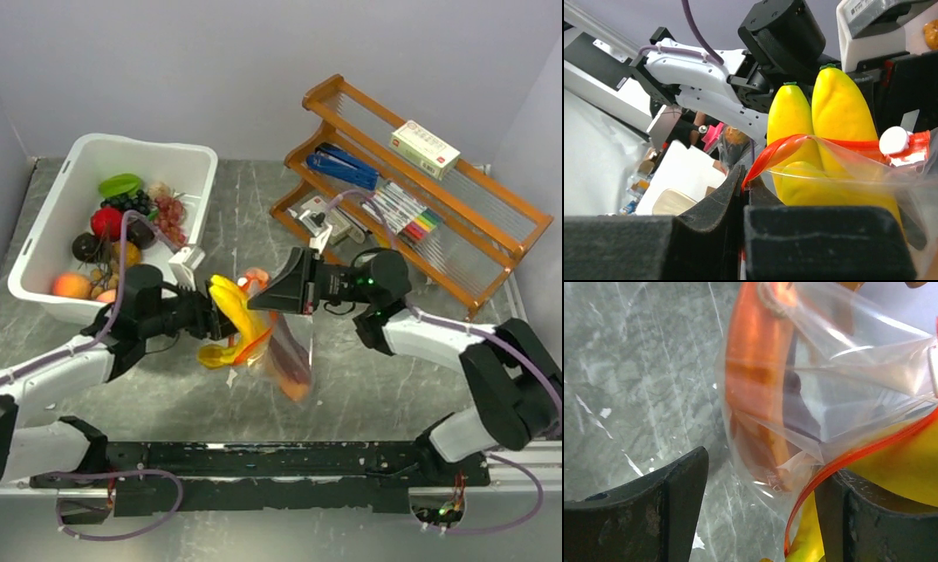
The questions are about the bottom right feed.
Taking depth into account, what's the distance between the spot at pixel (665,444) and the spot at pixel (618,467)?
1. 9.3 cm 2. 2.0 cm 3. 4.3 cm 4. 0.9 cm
3. 4.3 cm
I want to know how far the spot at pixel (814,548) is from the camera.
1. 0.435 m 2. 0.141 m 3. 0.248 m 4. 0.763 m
2. 0.141 m
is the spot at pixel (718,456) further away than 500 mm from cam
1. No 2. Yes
1. No
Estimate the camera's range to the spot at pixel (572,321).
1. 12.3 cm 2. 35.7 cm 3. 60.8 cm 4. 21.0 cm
4. 21.0 cm
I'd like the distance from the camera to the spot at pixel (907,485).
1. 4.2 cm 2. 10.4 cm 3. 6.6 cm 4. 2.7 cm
2. 10.4 cm
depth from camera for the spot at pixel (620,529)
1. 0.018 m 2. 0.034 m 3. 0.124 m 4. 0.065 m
4. 0.065 m
